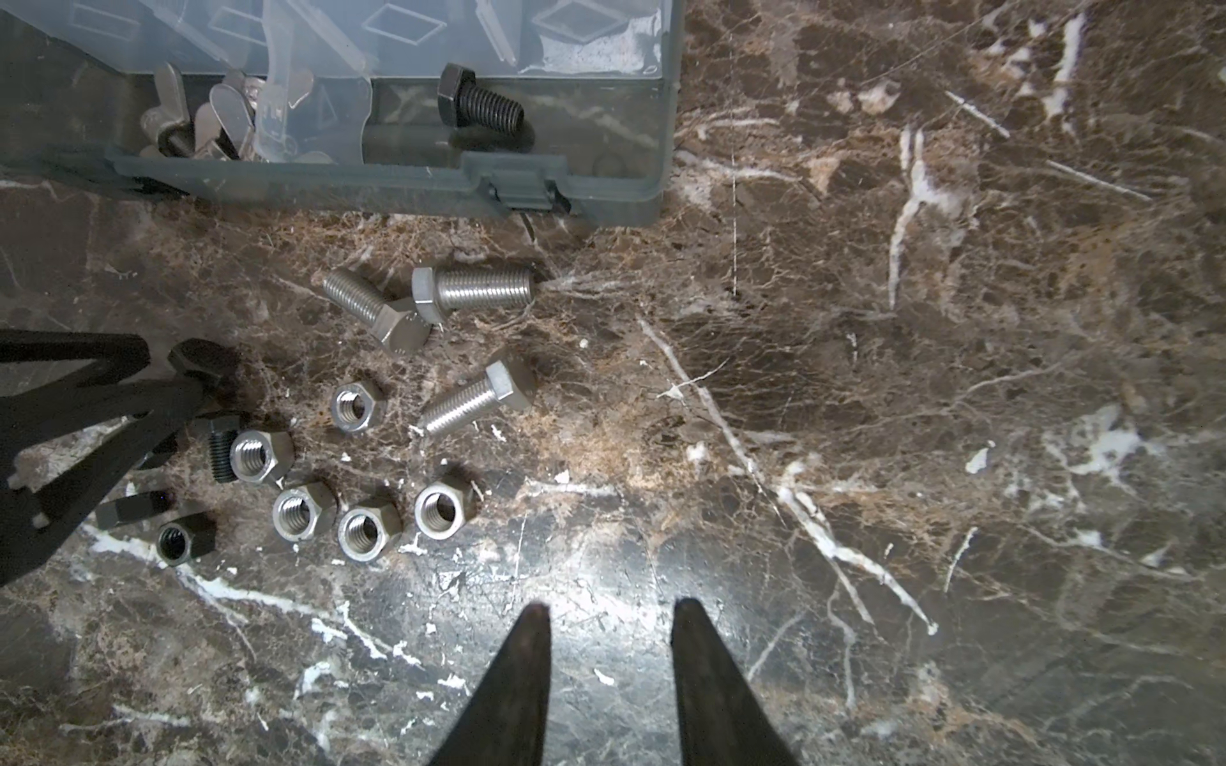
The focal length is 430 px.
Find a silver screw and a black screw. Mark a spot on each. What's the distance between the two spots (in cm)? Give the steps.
Silver screw: pixel (508, 387), depth ~ 17.8 cm
Black screw: pixel (470, 105), depth ~ 18.7 cm
Difference across the image ~ 11.6 cm
Depth difference = 18.7 - 17.8 = 0.9 cm
Distance = sqrt(difference across the image**2 + depth difference**2) = sqrt(11.6**2 + 0.9**2) = 11.6 cm
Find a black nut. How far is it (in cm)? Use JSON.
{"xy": [185, 535], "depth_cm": 21.2}
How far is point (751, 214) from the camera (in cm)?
19.0
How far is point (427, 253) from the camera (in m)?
0.210
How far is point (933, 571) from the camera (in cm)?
17.9
